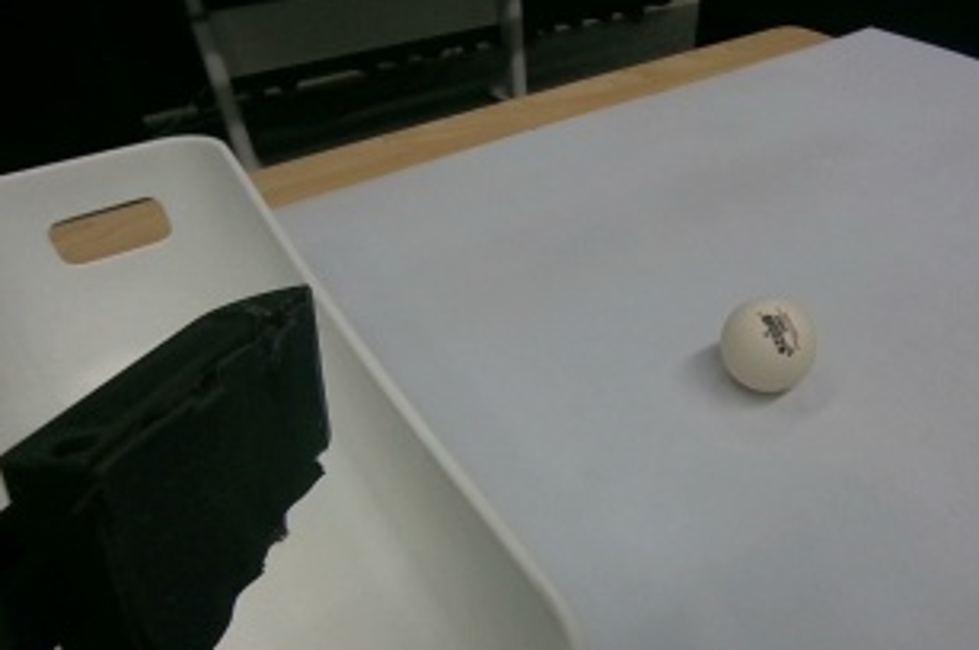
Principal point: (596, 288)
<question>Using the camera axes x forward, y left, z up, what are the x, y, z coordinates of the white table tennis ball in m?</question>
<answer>[0.277, -0.068, -0.016]</answer>
